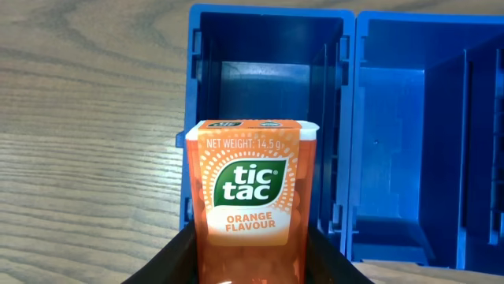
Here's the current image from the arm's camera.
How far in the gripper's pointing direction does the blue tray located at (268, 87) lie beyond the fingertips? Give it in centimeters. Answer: 15.1cm
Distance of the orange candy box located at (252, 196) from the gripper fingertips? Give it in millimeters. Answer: 33mm
